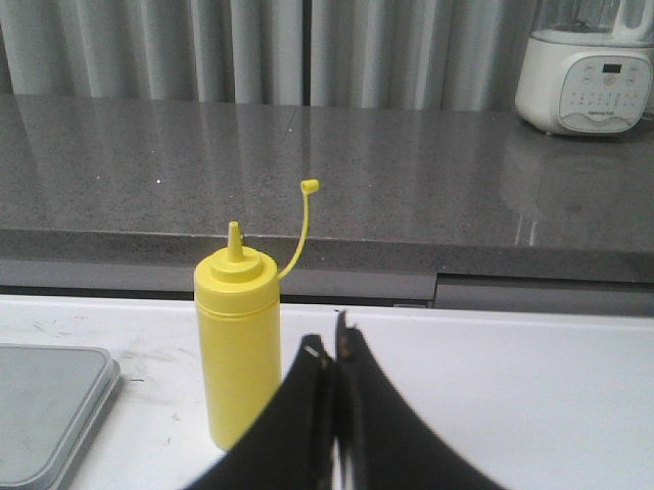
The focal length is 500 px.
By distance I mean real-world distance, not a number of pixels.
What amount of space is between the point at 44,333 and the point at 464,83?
958 millimetres

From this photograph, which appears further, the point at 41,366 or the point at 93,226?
the point at 93,226

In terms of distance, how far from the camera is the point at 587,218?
0.629 meters

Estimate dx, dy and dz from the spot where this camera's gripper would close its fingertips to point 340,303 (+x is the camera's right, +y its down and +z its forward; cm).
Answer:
(1.8, 5.5, 50.2)

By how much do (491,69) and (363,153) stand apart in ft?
1.477

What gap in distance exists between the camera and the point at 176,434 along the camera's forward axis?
0.440 meters

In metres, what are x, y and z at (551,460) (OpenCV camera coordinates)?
(0.191, 0.191, 0.426)

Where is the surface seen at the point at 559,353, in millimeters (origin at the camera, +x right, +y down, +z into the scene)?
(253, 129, 545)

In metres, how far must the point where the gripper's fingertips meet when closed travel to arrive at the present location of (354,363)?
0.023

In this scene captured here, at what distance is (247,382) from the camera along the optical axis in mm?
387

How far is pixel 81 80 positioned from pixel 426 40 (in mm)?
781

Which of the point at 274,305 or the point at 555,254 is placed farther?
the point at 555,254

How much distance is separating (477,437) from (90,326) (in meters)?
0.423

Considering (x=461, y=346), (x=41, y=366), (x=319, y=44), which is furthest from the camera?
(x=319, y=44)

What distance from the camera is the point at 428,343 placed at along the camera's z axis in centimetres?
55.4

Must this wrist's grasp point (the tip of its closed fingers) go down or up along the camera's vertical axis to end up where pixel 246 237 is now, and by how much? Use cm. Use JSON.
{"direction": "up", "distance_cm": 2.7}

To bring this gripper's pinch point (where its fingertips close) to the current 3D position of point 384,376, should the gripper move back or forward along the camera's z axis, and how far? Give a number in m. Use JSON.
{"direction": "back", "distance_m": 0.026}

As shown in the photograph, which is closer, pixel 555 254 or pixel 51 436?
pixel 51 436

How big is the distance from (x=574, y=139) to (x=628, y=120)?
8.7 centimetres

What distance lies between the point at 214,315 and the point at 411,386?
23.4 cm

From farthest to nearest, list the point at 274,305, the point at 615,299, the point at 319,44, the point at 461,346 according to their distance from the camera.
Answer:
the point at 319,44, the point at 615,299, the point at 461,346, the point at 274,305

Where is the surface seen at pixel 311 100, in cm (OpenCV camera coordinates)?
(-2.9, -30.2, 114.5)

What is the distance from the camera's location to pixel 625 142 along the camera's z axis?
0.917 meters

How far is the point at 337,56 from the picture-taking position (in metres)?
1.104

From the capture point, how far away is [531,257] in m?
0.563

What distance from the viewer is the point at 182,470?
410mm

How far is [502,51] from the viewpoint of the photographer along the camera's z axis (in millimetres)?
1082
